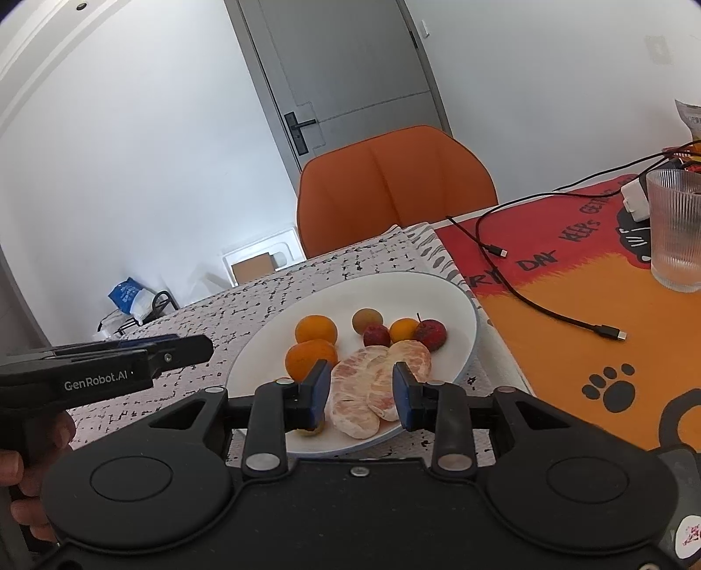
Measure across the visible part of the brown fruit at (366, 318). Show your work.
Physical size ~ 2.7 cm
Opposite edges: (352, 326), (379, 313)
Apparent size = sqrt((379 - 352)**2 + (326 - 313)**2) = 30 px
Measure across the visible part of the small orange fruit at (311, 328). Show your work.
Physical size ~ 3.7 cm
Opposite edges: (295, 328), (337, 330)
Apparent size = sqrt((337 - 295)**2 + (330 - 328)**2) = 42 px
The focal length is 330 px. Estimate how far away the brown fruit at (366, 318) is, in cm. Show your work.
Distance from the camera = focal length * physical size / apparent size = 330 * 2.7 / 30 = 29.7 cm
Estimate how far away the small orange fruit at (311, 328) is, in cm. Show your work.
Distance from the camera = focal length * physical size / apparent size = 330 * 3.7 / 42 = 29.1 cm
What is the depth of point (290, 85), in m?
1.400
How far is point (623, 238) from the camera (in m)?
0.300
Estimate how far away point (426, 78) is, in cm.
142.5
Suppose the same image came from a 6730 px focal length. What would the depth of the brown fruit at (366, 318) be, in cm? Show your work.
Distance from the camera = focal length * physical size / apparent size = 6730 * 2.7 / 30 = 605.7 cm
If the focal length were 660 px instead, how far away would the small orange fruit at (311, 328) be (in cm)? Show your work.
Distance from the camera = focal length * physical size / apparent size = 660 * 3.7 / 42 = 58.1 cm
